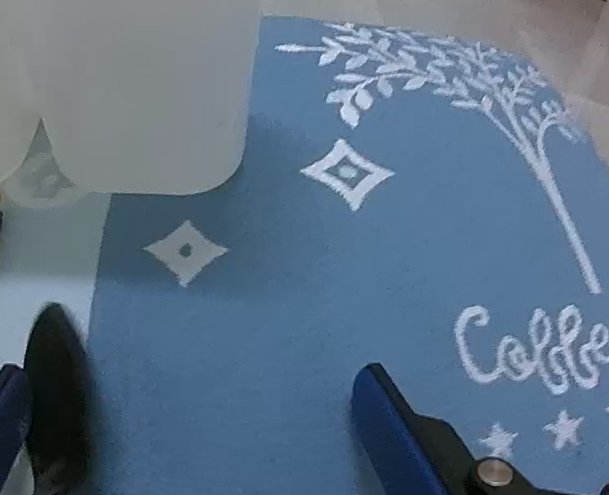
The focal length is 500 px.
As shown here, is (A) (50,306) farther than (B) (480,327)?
No

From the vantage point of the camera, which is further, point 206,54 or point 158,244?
point 158,244

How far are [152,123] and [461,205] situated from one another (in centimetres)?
11.0

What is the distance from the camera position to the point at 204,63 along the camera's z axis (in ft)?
0.398

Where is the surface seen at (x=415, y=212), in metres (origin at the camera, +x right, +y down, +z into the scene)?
(0.039, -0.012, 0.170)

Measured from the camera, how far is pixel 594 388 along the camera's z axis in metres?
0.139

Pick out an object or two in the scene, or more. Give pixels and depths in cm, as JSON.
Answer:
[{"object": "black spoon", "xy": [56, 405], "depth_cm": 10.8}, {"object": "mat", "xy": [271, 364], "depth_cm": 12.9}]

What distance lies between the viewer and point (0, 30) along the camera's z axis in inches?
4.18

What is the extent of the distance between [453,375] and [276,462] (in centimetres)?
5.6

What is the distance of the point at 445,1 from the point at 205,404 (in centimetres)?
173.5

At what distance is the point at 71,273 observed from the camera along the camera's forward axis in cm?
13.3

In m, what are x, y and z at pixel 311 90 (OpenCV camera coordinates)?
(0.005, -0.064, 0.201)

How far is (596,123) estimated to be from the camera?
48.67 inches

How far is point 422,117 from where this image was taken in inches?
7.96

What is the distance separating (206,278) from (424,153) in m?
0.100

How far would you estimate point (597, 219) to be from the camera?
18.7 cm

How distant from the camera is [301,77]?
0.674ft

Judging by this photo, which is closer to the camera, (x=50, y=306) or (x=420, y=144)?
(x=50, y=306)
